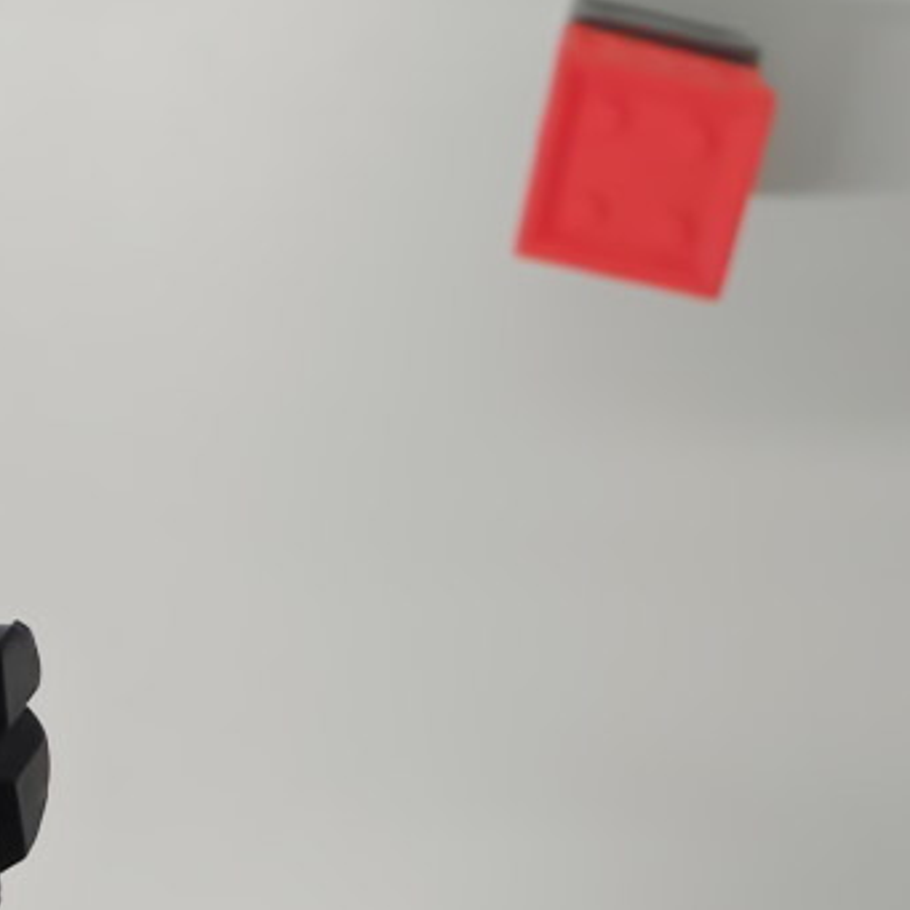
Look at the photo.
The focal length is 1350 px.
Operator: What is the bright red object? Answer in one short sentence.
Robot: It looks like a cube-shaped block.
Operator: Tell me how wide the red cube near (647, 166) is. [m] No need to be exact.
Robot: 0.06m
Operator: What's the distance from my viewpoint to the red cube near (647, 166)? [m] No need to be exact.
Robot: 0.33m
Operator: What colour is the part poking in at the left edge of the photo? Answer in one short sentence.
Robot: The part at the left edge is black.
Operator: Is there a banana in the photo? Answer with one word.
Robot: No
